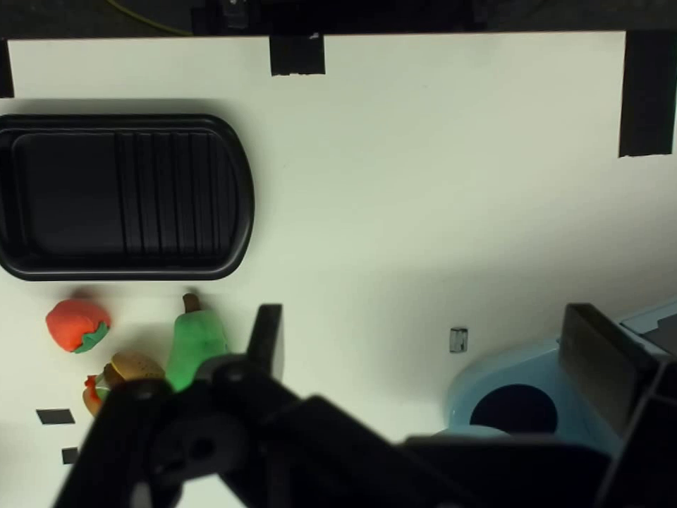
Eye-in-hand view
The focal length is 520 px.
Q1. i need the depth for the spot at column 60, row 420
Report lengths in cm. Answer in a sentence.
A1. The spot at column 60, row 420 sits 55.0 cm from the camera.

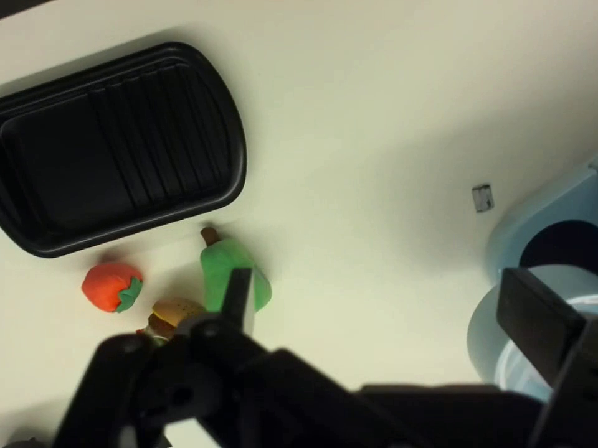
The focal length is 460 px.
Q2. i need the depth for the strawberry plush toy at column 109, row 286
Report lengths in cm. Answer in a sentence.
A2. The strawberry plush toy at column 109, row 286 sits 43.4 cm from the camera.

